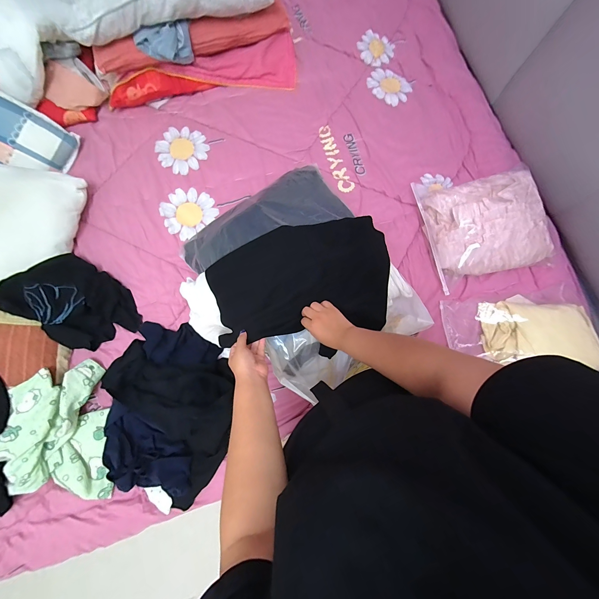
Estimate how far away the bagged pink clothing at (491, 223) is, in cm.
73.7
